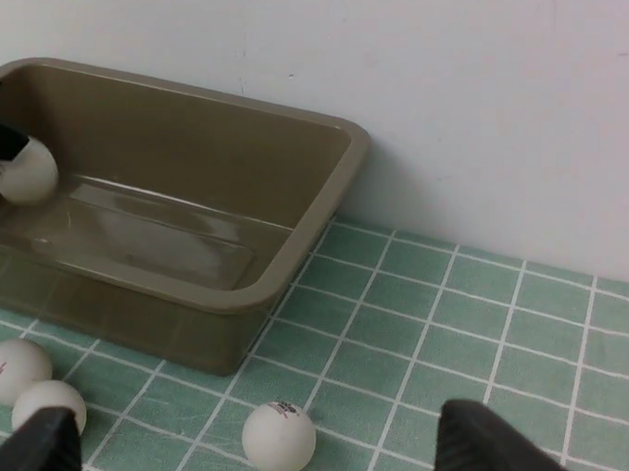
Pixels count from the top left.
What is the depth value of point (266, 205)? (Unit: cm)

about 64.6 centimeters

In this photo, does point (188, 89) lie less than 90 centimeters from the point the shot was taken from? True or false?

true

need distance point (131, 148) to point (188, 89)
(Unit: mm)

about 73 millimeters

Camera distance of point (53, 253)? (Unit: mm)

about 472 millimeters

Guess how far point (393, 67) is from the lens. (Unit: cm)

about 58.9 centimeters

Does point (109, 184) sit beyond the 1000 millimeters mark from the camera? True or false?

false

